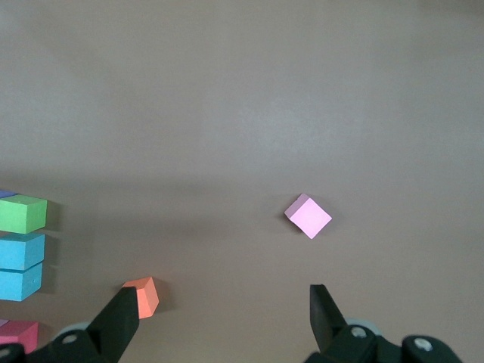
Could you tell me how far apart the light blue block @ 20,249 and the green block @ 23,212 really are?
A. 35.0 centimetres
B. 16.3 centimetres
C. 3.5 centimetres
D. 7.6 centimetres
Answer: D.
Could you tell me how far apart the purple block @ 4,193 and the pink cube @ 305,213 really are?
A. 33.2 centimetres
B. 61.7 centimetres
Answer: B.
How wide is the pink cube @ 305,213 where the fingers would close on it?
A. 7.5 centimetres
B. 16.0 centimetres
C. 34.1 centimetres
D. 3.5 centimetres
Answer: A.
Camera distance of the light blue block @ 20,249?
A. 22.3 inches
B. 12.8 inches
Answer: A.
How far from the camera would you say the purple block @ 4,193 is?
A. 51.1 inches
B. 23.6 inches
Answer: B.
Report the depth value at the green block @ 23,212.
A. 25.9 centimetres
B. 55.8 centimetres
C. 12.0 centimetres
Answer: B.
